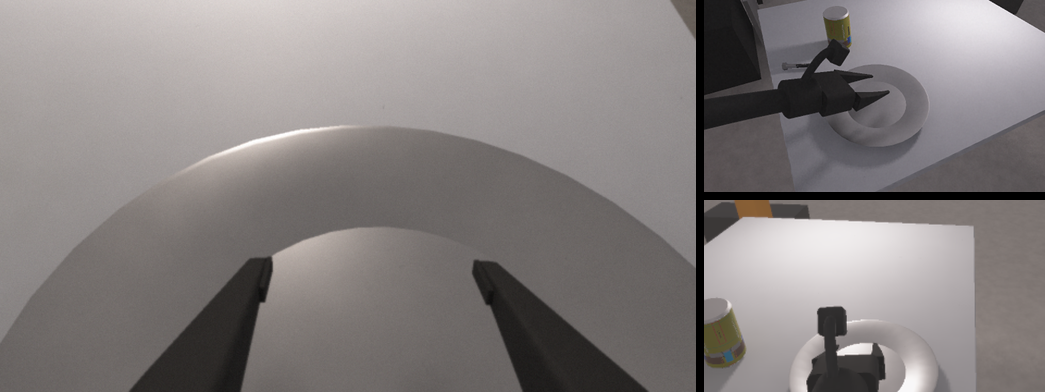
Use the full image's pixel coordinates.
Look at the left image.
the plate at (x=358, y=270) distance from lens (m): 0.191
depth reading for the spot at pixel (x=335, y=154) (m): 0.223
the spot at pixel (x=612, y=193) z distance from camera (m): 0.236
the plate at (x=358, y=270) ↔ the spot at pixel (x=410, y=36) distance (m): 0.207
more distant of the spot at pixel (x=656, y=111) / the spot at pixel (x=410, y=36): spot at pixel (x=410, y=36)
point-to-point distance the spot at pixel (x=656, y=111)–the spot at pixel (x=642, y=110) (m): 0.008
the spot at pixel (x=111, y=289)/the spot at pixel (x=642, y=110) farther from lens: spot at pixel (x=642, y=110)
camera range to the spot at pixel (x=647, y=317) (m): 0.175
